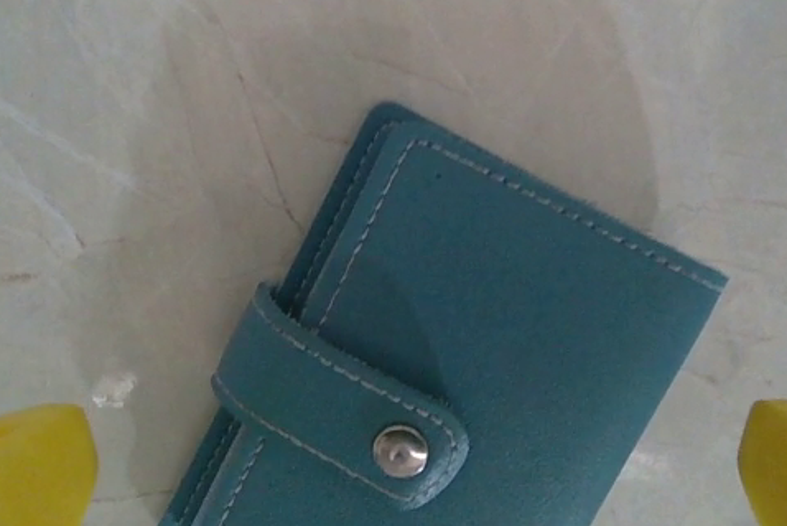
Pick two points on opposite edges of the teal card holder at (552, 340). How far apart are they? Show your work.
Real span ≈ 7.7 cm
Edges: (241, 321), (598, 508)
Span in pixels = √((598 - 241)² + (508 - 321)²) = 403 px
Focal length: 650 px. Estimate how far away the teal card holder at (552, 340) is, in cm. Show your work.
Depth = focal length · real span / span in pixels = 650 · 7.7 / 403 = 12.4 cm
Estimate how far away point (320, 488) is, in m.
0.119
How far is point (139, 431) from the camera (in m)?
0.131
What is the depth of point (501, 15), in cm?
12.7
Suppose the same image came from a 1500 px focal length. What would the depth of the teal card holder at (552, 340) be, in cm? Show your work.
Depth = focal length · real span / span in pixels = 1500 · 7.7 / 403 = 28.7 cm
